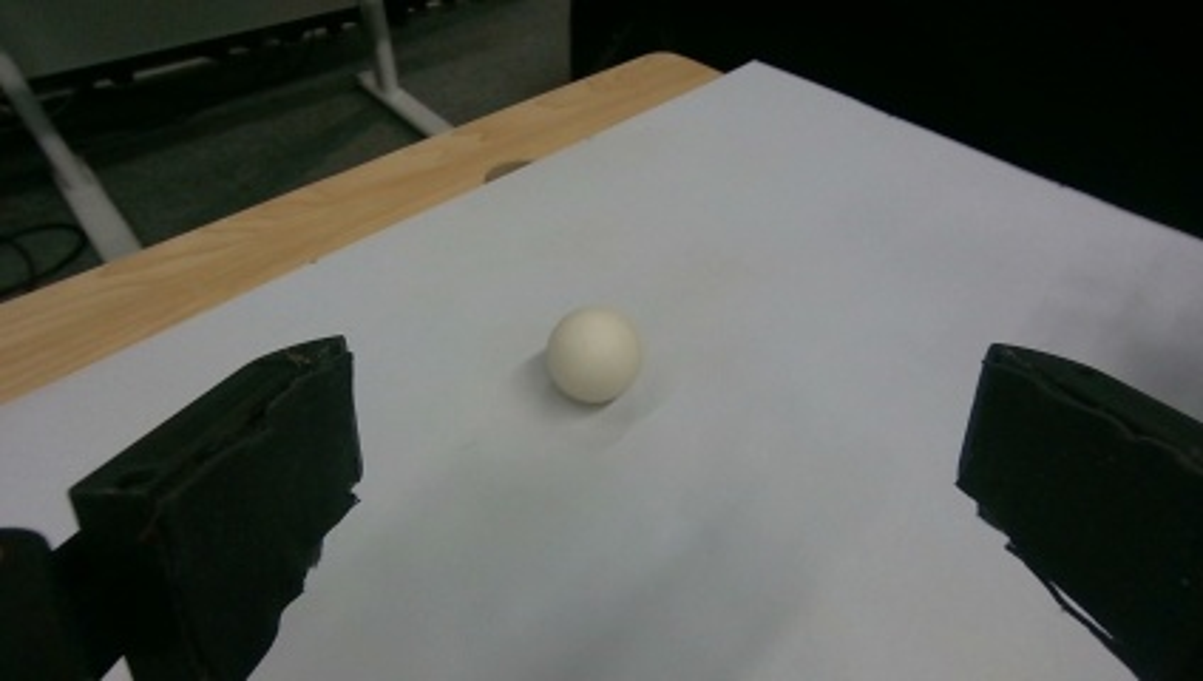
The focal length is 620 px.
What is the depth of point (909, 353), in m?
0.299
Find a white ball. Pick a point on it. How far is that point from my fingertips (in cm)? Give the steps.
Where the fingertips would meet: pixel (653, 382), depth ≈ 11.4 cm
White ball: pixel (594, 350), depth ≈ 24.4 cm
Ahead = object depth − fingertip depth = 24.4 − 11.4 = 13.0 cm
Right of the fingertips ≈ -1.2 cm
Down from the fingertips ≈ -0.4 cm
Total distance = √(ahead² + right² + down²) = √(13.0² + (-1.2)² + (-0.4)²) = 13.1 cm
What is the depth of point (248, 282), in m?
0.335
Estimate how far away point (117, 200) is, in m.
1.385
